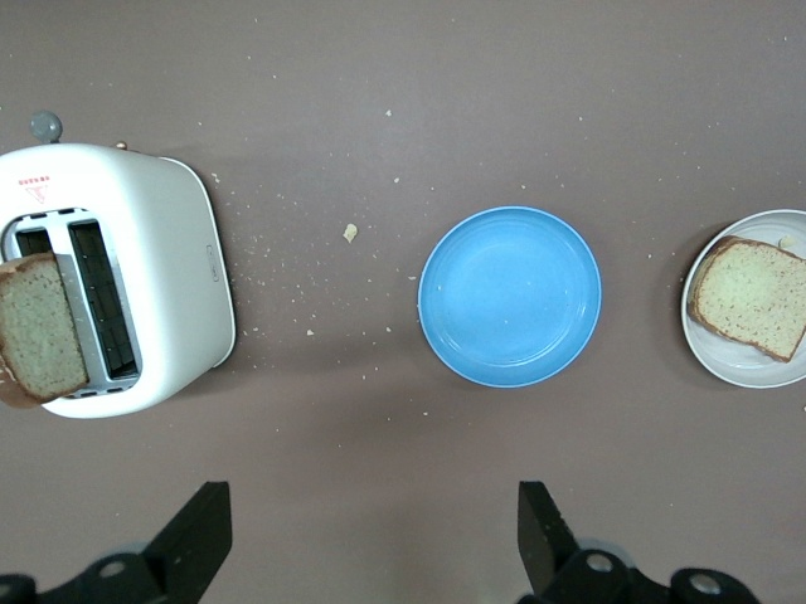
Query: is the blue plate at column 510, row 283 narrow enough for a gripper opening of 0.08 m? Reply YES or NO.
Result: NO
Query: right or left: where does the blue plate at column 510, row 283 have to go to get to the toaster?
Result: left
Query: The bread slice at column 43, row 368 is the destination. Which way should the blue plate at column 510, row 283 be pushed: left or right?
Result: left
Query: If the blue plate at column 510, row 283 were pushed to the bread slice, would it move closer to the viewer or farther from the viewer?
Result: closer
Query: Which way in the image, up or down, should the robot move the bread slice to put it at the toaster?
Result: up
